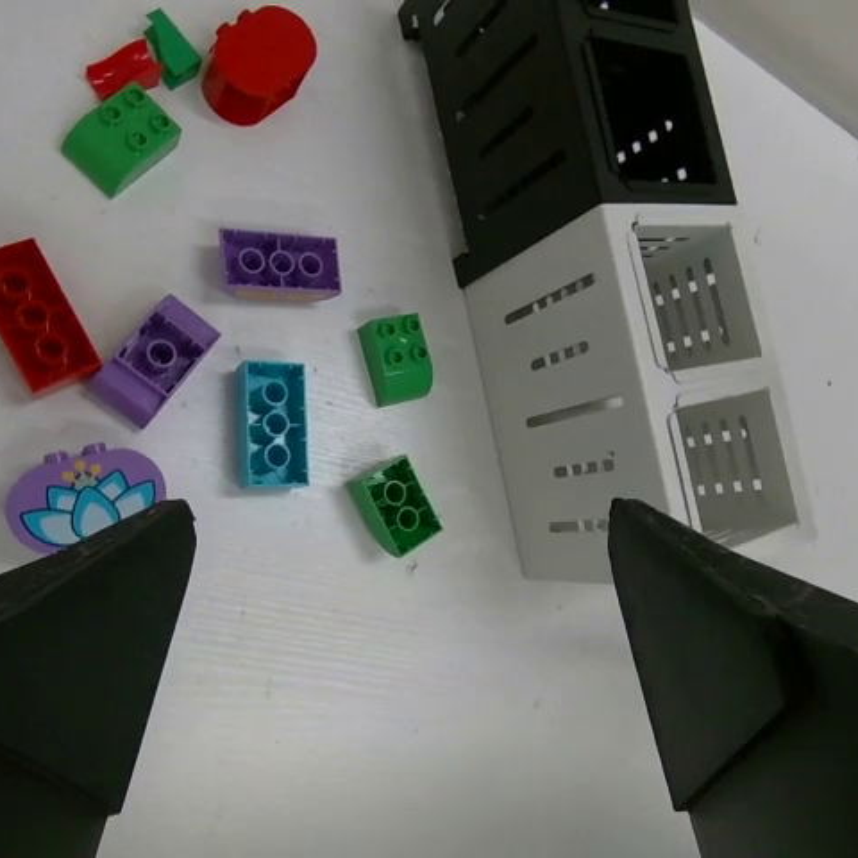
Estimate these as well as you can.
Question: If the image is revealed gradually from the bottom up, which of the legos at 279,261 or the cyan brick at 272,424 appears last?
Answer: the legos

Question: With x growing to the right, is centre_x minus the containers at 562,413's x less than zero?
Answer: yes

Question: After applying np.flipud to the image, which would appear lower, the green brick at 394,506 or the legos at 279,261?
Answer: the legos

